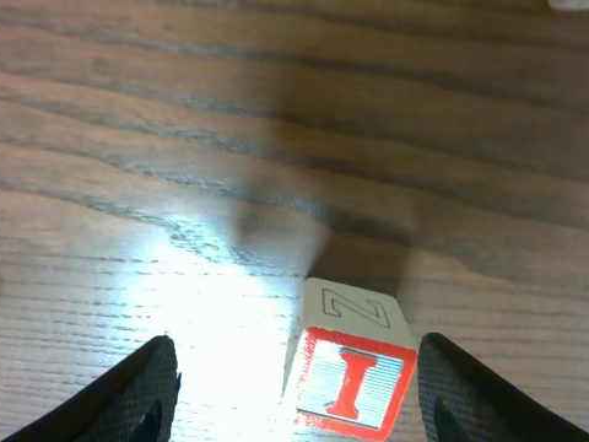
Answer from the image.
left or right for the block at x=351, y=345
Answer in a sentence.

The block at x=351, y=345 lies to the gripper's right.

